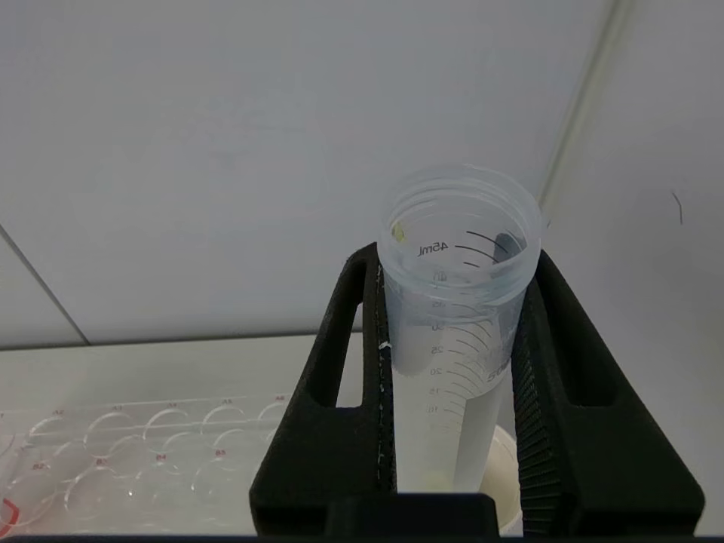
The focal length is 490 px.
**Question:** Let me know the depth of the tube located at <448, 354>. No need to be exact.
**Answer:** approx. 14cm

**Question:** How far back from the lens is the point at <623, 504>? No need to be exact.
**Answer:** approx. 8cm

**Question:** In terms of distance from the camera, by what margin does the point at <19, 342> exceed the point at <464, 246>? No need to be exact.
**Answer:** approx. 31cm

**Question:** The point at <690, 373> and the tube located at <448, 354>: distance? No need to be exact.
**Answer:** approx. 18cm

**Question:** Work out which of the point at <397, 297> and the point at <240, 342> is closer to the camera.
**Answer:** the point at <397, 297>

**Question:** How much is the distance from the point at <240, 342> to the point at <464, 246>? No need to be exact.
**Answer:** approx. 35cm

